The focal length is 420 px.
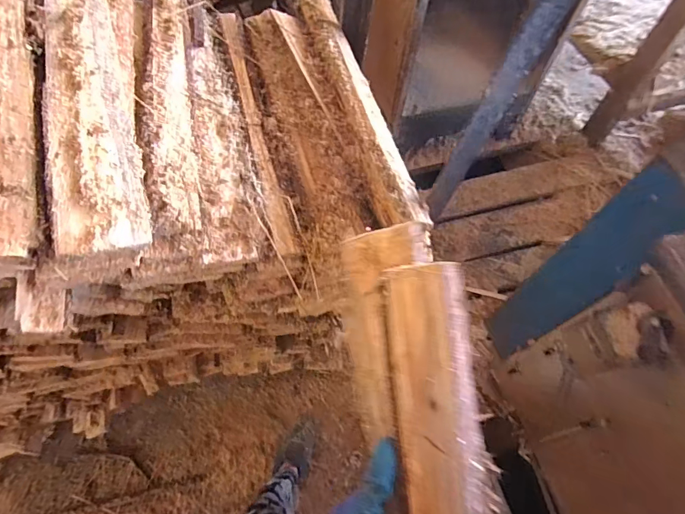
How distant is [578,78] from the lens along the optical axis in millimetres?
1959

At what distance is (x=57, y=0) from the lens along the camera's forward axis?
547mm

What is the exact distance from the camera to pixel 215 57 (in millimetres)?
685

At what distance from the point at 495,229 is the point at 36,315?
1.357 meters

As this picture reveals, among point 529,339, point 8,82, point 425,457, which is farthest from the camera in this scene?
point 529,339

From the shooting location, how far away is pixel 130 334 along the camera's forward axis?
68.9 cm

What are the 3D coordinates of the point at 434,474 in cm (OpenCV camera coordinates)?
(7.2, 17.4, 34.7)

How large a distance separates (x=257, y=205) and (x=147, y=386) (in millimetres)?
578

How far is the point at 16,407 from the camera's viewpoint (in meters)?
0.794

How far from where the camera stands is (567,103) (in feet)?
5.879

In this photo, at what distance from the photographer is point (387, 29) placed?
1250 millimetres

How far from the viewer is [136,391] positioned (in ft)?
3.407

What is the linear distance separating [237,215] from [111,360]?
0.456 m

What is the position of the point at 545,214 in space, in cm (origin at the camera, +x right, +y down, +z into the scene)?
(70.4, -15.3, 151.6)

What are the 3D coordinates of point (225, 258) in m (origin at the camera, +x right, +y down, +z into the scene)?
(-0.156, 0.001, 0.540)

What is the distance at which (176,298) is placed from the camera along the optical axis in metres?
0.641

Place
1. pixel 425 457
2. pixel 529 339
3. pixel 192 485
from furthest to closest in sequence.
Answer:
pixel 192 485 → pixel 529 339 → pixel 425 457

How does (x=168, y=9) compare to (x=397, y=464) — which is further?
(x=168, y=9)

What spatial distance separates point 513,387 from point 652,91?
1091 mm

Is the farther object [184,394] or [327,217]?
[184,394]

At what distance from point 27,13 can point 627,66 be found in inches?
61.17

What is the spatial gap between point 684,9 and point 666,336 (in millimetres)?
1080

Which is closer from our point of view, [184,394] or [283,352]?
[283,352]
